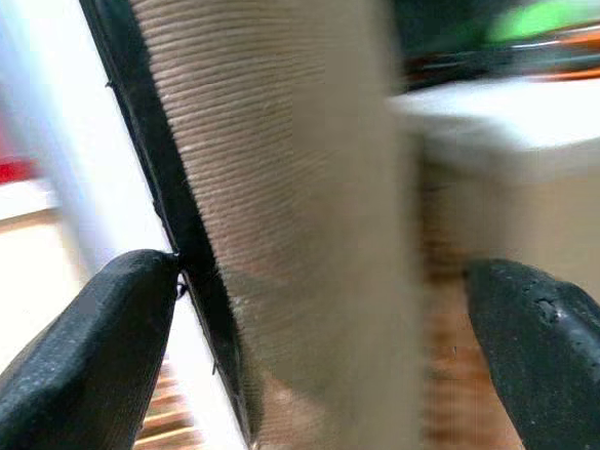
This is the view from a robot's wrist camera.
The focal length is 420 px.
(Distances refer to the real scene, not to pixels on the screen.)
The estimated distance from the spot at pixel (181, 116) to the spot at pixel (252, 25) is 0.021 m.
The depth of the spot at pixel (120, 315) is 0.069 m.
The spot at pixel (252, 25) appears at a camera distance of 0.074 m.
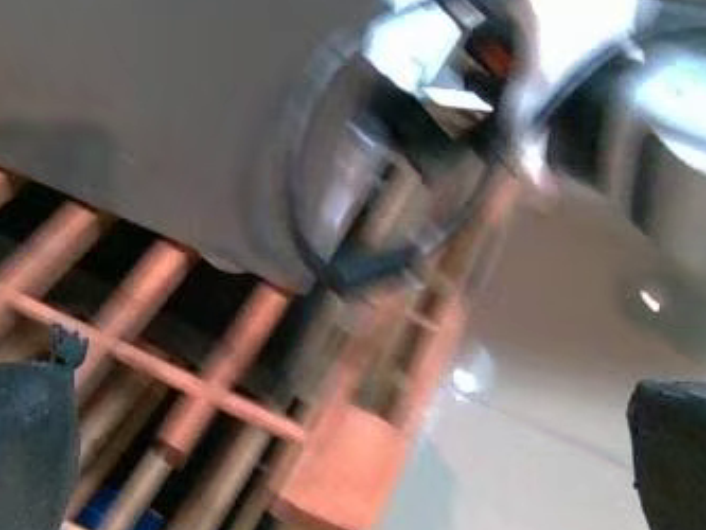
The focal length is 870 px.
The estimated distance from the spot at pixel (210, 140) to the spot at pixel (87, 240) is 0.085 m.
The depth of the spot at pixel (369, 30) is 0.291 m.
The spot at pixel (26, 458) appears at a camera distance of 0.077 m.
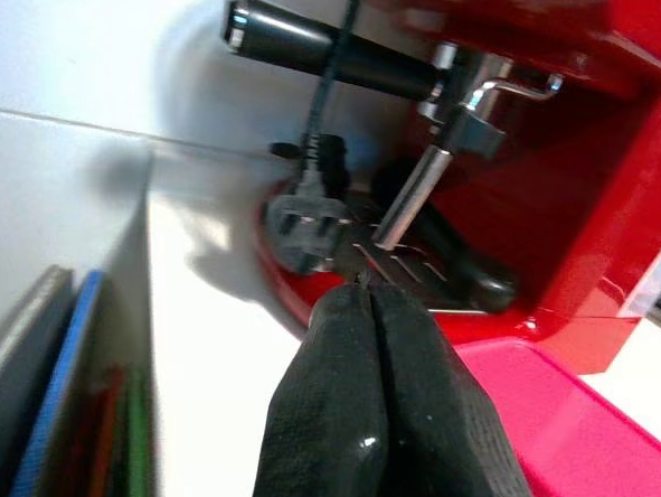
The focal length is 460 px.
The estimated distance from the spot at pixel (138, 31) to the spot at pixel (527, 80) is 0.271 m.
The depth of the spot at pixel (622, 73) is 0.204 m.
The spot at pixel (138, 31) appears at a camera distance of 0.332 m.
